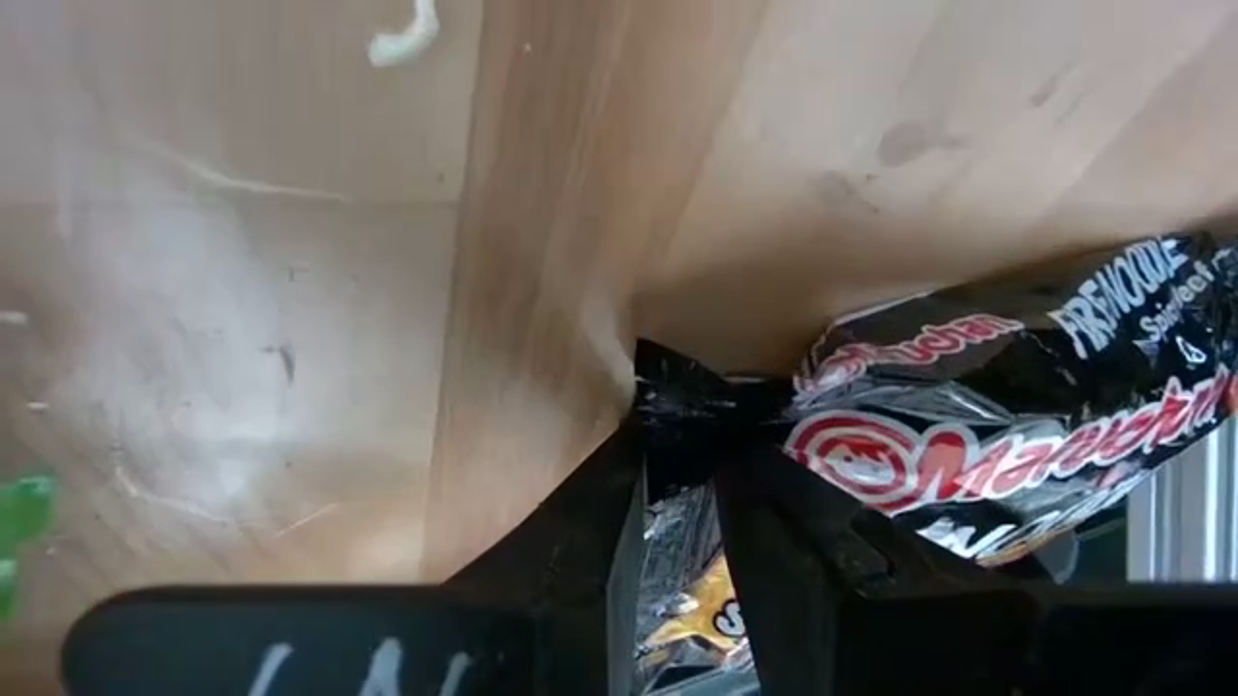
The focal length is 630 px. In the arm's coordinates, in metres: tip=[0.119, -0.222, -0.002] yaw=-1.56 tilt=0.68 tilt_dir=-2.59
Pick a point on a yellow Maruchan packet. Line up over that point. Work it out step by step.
Yellow Maruchan packet: pixel (710, 621)
Where the gripper would land: (682, 463)
Error right in the picture ≈ -0.004 m
Error up in the picture ≈ -0.019 m
Picture right, in the arm's axes = (cos(yaw), sin(yaw)) = (cos(-1.56), sin(-1.56)) = (0.011, -1.000)
Picture up, in the arm's axes = (-sin(yaw), cos(yaw)) = (1.000, 0.011)
Move = error right · picture right + error up · picture up = -0.004 · (0.011, -1.000) + (-0.019) · (1.000, 0.011) = (-0.019, 0.004) m
Target = tip + move = (0.119, -0.222) + (-0.019, 0.004) = (0.100, -0.218) m
Length of the move = √((-0.019)² + 0.004²) = 0.019 m
Lined up to begin with (within 0.02 m)? 0.019 < 0.02, so yes
